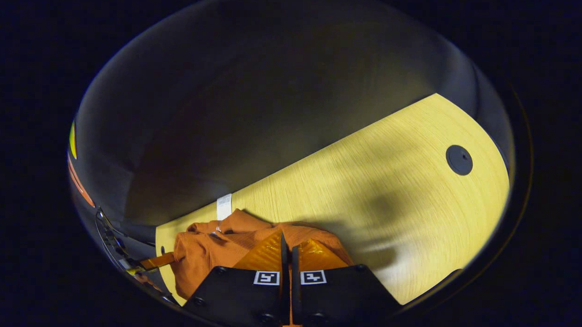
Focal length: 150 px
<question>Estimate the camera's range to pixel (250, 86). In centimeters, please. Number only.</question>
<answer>11.5</answer>
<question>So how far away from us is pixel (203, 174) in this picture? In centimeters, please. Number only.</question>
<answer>20.8</answer>
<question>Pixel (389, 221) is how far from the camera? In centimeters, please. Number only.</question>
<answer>14.8</answer>
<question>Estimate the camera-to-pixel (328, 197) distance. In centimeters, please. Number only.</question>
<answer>21.2</answer>
